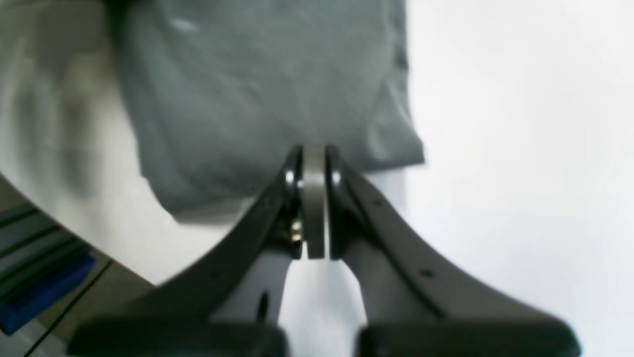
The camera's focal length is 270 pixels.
the spot at pixel 151,209 camera range: 187 mm.
closer to viewer the spot at pixel 64,73 vs the spot at pixel 589,323: The spot at pixel 64,73.
camera proximity the spot at pixel 600,260 vs the spot at pixel 101,139: The spot at pixel 101,139.
lens-to-spot at pixel 13,66 distance: 158 mm.
depth at the spot at pixel 159,244: 193 mm.
3D dist the spot at pixel 151,209 to the spot at pixel 101,139: 54 mm.
the spot at pixel 600,260–the spot at pixel 589,323 distance: 59 mm.
